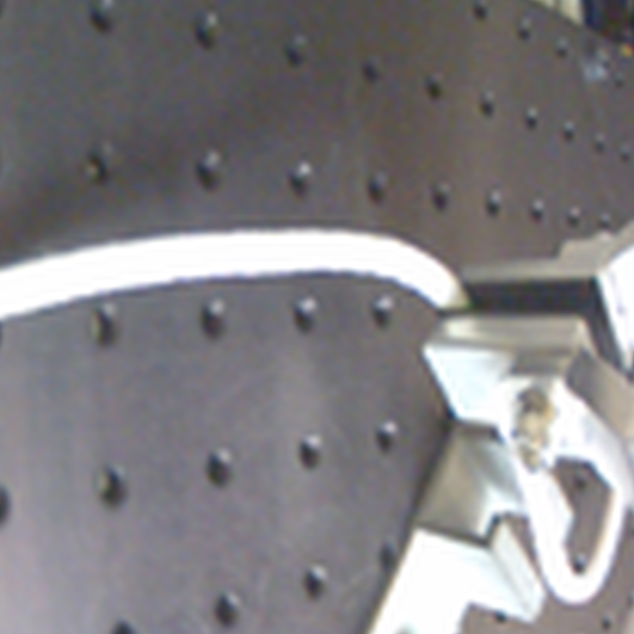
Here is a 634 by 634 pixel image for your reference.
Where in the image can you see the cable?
[212, 255]

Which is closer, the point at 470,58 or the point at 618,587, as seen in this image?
the point at 470,58

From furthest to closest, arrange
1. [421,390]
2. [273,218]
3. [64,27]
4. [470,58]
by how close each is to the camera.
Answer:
[470,58], [421,390], [273,218], [64,27]

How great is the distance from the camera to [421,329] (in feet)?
0.578

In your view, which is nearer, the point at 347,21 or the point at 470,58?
the point at 347,21

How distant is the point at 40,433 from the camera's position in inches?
4.55

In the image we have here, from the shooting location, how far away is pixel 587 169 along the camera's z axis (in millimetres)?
235

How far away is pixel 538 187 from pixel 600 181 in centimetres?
4.6

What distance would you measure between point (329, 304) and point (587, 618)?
149 mm

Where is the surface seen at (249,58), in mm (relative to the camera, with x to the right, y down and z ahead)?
(-16, -45, 147)

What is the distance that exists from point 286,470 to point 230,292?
33 mm

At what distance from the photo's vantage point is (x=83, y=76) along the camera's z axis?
123 mm

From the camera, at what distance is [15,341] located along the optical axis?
0.114m

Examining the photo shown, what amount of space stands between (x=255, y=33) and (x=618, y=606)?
8.57 inches

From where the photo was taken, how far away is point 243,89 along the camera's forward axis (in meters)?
0.146

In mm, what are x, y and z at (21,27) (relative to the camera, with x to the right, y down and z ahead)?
(-58, -43, 116)

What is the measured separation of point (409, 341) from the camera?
17.3 centimetres

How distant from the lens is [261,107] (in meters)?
0.149
